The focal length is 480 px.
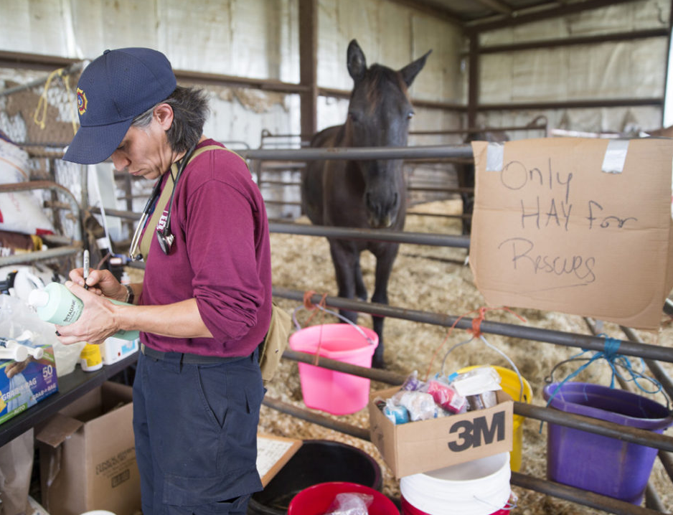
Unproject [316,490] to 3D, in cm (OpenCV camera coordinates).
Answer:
(-6, 76, 156)

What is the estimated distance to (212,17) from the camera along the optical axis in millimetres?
7561

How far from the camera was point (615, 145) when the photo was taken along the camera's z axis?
142 cm

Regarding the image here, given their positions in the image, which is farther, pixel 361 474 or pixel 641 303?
pixel 361 474

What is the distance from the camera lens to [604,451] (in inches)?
65.5

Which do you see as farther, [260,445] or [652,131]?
[652,131]

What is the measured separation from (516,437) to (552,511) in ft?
1.18

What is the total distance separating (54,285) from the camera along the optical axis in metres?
0.94

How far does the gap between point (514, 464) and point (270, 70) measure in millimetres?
7928

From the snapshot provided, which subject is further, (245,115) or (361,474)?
(245,115)

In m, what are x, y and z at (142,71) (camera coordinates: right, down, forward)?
(-0.41, -0.39, 1.01)

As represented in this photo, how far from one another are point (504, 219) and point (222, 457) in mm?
1128

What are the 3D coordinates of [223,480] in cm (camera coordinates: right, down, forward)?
(-27, 53, 113)

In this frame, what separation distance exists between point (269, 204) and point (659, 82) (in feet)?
26.7

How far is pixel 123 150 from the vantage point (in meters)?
1.08

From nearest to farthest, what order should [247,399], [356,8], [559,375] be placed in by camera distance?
[247,399]
[559,375]
[356,8]

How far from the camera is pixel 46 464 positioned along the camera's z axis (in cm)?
190

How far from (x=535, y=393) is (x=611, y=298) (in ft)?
5.13

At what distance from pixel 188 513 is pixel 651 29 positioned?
39.1ft

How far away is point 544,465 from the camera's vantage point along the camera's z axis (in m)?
2.25

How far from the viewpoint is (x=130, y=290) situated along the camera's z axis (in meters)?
1.38

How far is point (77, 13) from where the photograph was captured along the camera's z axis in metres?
6.06

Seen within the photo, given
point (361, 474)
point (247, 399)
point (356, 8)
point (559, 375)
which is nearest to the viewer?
point (247, 399)
